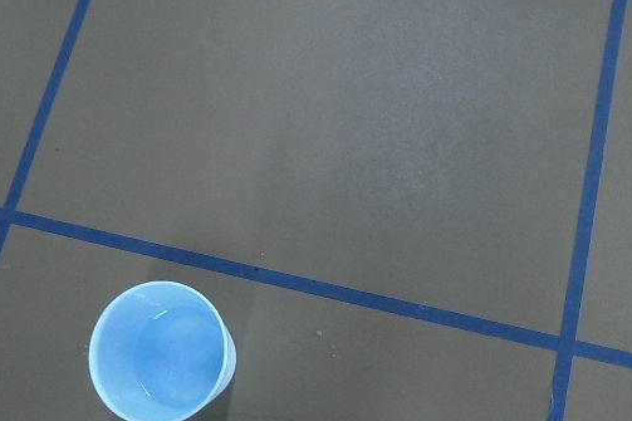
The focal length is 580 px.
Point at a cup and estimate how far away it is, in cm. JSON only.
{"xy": [161, 343], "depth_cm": 40.0}
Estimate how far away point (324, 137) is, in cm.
43.4
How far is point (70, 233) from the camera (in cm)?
43.7
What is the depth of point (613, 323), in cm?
38.4
